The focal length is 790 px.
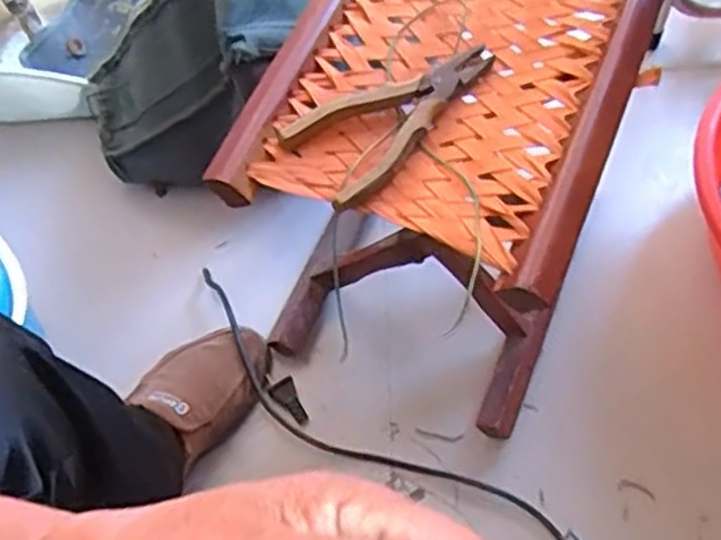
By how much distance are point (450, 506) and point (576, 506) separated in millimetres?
112

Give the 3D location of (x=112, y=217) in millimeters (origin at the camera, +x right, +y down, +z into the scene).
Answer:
(-278, -58, 887)

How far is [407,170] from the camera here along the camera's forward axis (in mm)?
562

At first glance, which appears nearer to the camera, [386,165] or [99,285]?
[386,165]

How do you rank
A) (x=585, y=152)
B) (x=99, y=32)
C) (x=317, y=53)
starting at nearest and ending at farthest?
(x=585, y=152)
(x=317, y=53)
(x=99, y=32)

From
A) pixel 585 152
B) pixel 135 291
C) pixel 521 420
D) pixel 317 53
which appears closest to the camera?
pixel 585 152

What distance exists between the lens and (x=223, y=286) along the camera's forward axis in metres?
0.821

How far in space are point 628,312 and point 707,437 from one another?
0.144 m

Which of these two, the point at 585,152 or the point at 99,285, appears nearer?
the point at 585,152

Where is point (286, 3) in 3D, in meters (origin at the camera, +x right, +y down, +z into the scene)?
(-0.068, -0.245, 0.727)

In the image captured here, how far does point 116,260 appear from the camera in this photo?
2.844 feet

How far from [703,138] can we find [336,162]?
0.380 metres

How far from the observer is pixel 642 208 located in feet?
2.898

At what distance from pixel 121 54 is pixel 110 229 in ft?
0.625

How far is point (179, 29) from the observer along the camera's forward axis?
2.503ft

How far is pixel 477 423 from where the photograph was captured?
73.3 centimetres

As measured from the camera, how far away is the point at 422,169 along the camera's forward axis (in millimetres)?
560

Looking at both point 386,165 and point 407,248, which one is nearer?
point 386,165

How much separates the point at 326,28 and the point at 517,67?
5.89 inches

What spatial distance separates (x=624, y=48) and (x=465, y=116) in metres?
0.121

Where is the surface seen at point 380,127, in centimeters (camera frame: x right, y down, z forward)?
(1.5, -10.6, 58.5)

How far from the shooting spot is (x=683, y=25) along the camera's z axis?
3.028ft

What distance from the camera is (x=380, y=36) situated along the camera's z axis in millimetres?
610
